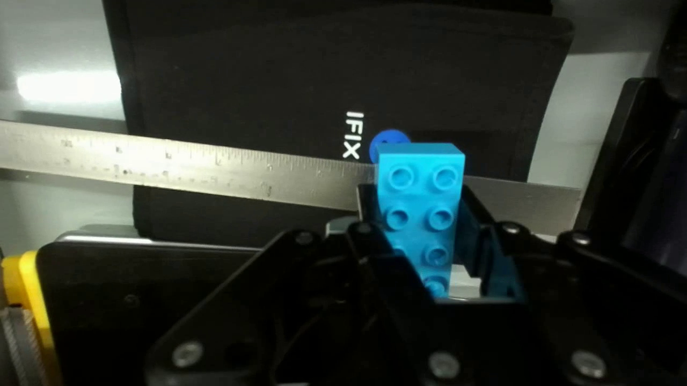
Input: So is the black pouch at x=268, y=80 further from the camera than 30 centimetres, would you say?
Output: No.
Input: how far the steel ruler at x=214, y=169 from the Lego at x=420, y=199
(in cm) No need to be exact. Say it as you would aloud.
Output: Ten centimetres.
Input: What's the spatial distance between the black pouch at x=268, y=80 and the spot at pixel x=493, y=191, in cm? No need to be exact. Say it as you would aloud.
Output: Thirteen centimetres.
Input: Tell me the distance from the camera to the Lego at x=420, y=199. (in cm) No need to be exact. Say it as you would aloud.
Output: Fifteen centimetres.
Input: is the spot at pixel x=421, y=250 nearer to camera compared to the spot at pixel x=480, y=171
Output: Yes.
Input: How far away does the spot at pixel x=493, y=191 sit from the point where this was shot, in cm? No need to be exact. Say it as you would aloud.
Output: Nineteen centimetres.
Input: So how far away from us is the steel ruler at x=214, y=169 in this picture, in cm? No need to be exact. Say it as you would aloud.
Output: Twenty centimetres.
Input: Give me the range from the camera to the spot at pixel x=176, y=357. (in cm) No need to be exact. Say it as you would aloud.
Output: Eight centimetres.
